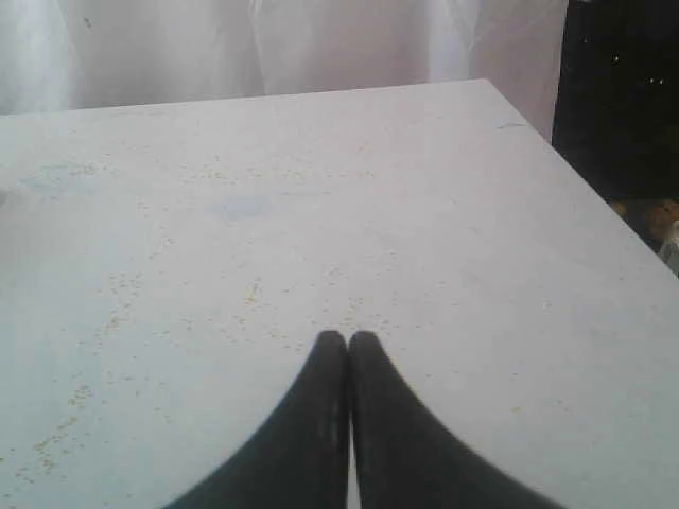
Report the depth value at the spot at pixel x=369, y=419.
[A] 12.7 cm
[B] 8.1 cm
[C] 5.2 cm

B

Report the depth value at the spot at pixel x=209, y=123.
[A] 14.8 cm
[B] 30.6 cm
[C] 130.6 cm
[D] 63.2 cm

D

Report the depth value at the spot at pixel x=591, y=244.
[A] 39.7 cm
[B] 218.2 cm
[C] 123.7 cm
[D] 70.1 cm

A

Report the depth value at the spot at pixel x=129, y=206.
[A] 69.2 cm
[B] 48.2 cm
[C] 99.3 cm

B

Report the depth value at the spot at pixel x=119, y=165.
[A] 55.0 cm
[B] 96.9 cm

A

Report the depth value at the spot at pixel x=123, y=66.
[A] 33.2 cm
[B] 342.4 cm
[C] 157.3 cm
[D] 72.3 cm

D

